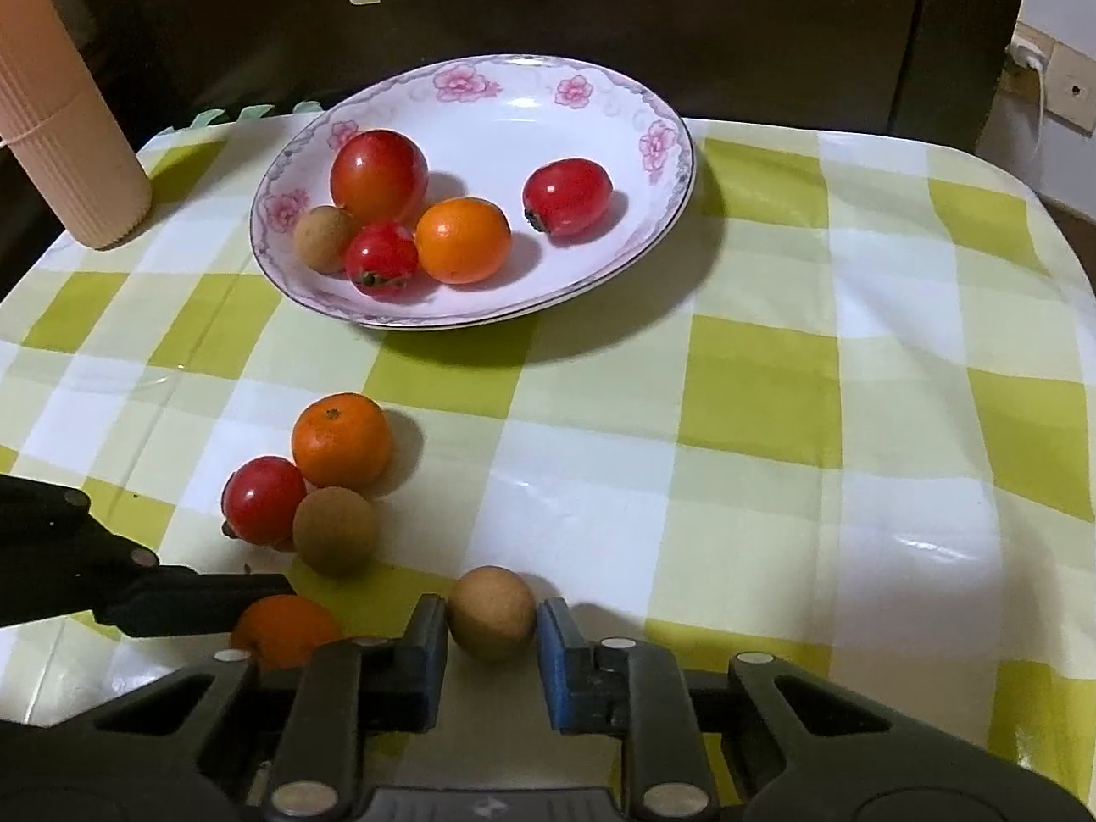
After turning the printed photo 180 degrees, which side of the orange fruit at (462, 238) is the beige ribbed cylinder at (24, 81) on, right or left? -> right
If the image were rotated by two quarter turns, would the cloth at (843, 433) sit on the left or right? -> left
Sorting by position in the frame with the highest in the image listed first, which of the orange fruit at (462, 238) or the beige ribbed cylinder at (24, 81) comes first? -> the beige ribbed cylinder
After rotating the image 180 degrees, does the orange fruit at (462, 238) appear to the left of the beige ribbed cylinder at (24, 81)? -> yes
